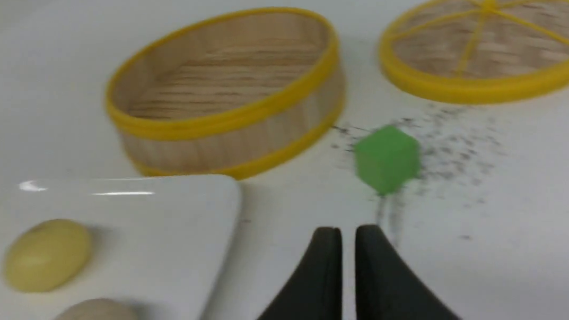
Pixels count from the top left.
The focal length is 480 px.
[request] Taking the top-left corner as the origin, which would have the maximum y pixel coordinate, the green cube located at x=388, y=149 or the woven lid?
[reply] the green cube
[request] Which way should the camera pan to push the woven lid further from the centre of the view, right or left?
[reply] left
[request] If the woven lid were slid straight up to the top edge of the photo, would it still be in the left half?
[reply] no
